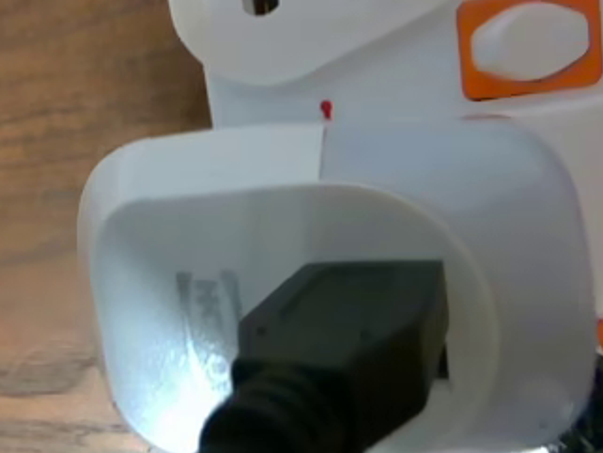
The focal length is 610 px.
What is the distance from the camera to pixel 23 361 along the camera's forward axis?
163mm

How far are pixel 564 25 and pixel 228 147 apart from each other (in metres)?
0.055

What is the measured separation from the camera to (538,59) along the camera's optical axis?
0.097 m

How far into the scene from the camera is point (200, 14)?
0.100m

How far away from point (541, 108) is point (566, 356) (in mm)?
41

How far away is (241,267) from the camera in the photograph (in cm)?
7.7

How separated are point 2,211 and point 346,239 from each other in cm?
11.5

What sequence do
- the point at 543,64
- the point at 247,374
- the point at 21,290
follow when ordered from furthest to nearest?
the point at 21,290
the point at 543,64
the point at 247,374

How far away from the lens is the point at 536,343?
7.5 cm

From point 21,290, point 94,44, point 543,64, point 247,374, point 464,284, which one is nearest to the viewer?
point 247,374

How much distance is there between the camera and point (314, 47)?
98 millimetres

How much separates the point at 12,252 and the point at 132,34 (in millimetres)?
68

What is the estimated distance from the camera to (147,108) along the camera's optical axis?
137mm

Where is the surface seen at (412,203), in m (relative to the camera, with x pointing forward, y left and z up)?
(0.071, -0.012, 0.003)

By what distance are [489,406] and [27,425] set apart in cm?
14.0

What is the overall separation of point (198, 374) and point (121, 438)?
0.305 ft

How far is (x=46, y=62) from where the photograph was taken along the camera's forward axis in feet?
0.456

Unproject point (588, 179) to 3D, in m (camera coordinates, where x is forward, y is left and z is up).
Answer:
(0.104, -0.045, 0.008)

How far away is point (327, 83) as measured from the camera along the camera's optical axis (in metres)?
0.101

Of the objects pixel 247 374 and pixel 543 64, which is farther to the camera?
pixel 543 64

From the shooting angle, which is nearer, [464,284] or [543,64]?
[464,284]

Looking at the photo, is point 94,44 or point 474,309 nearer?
point 474,309

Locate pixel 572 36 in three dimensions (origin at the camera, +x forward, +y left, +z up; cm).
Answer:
(9.7, -4.0, 2.9)
